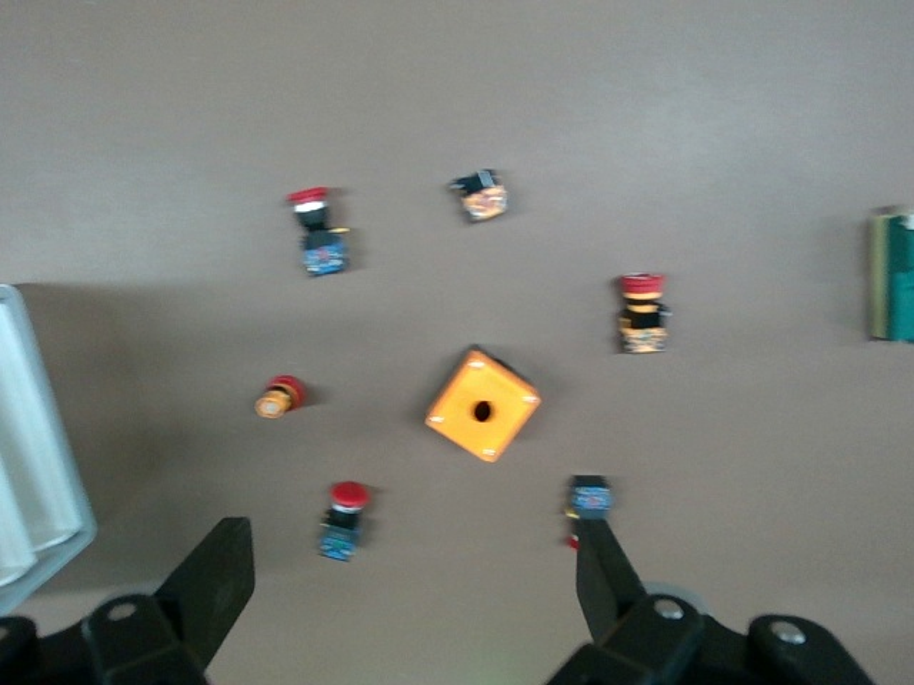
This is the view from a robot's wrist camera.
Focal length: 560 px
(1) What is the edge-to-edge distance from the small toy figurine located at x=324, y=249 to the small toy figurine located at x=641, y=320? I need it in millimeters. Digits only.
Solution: 258
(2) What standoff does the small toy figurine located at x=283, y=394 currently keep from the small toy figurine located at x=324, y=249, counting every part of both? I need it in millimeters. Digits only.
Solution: 116
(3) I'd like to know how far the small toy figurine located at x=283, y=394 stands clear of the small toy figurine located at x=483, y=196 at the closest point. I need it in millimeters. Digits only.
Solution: 239
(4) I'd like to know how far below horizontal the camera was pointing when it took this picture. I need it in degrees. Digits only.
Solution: 77
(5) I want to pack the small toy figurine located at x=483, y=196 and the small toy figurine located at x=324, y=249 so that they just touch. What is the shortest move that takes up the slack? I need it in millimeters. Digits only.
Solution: 103
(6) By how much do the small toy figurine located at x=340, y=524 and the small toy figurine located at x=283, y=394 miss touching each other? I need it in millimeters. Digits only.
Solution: 92
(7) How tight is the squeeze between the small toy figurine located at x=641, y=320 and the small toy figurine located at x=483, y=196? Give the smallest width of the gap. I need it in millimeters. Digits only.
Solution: 128
